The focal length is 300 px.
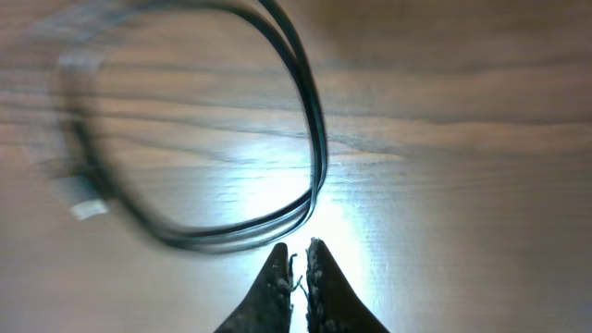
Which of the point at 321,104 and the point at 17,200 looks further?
the point at 17,200

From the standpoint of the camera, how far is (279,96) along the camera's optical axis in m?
0.159

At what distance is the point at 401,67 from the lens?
147 millimetres

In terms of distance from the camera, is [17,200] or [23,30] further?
[17,200]

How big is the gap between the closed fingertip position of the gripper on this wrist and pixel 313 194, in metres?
0.088

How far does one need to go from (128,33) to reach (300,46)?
0.089m

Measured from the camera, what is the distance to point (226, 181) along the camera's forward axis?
0.598 feet

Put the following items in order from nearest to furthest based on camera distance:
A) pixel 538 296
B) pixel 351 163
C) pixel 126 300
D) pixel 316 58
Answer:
1. pixel 316 58
2. pixel 351 163
3. pixel 538 296
4. pixel 126 300

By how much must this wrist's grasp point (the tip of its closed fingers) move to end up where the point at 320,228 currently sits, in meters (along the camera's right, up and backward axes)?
(0.017, -0.005, -0.094)

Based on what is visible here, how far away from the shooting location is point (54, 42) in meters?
0.159

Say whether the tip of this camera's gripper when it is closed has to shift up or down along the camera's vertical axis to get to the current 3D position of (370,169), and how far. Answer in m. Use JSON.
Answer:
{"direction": "up", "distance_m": 0.032}

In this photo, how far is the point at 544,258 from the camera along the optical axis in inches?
7.13

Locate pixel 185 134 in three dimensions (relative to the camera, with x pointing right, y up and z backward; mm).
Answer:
(-62, 18, -173)

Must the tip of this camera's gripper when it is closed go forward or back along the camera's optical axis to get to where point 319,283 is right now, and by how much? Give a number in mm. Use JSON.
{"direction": "back", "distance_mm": 21}

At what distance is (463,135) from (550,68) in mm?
47

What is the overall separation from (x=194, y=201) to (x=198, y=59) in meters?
0.086

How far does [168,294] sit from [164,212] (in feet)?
0.244

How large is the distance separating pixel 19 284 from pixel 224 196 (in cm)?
19.8

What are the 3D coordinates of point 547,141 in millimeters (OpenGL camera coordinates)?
(132, 12, -154)

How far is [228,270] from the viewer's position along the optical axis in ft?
0.690

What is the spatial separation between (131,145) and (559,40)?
227 millimetres

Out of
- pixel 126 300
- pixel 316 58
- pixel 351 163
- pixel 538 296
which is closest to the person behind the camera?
pixel 316 58

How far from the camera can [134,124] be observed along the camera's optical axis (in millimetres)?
173

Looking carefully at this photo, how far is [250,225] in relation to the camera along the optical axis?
19.3 cm

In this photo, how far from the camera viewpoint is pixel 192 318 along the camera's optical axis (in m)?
0.234

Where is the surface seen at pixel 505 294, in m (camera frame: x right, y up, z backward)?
(0.139, -0.085, -0.195)
